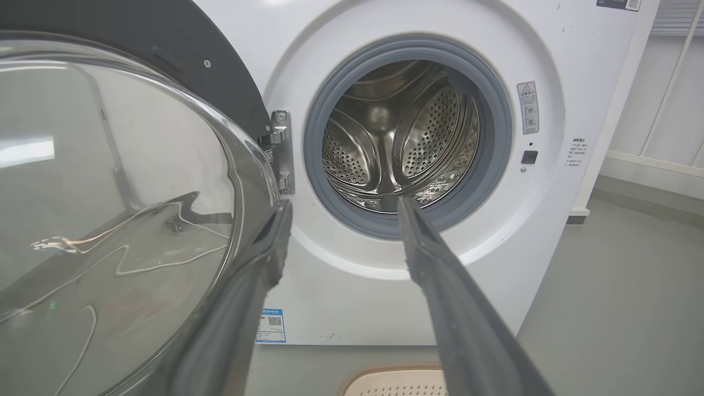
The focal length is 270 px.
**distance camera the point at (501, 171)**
Maybe 463 millimetres.

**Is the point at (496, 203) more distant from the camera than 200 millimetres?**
yep

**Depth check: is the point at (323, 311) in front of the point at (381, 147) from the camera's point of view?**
yep

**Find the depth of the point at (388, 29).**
The point at (388, 29) sits about 370 millimetres away.

